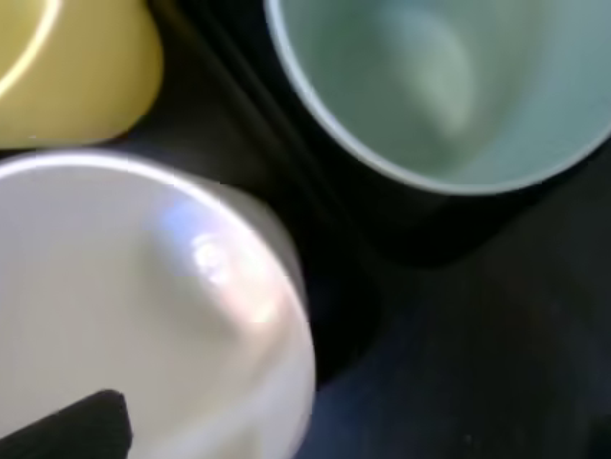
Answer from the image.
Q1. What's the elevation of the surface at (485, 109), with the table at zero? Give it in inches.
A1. 0.6 inches

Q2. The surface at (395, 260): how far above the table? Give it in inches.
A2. 0.0 inches

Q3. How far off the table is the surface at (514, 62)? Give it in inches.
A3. 1.1 inches

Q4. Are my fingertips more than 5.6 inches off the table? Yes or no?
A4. no

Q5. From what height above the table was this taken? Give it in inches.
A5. 6.7 inches

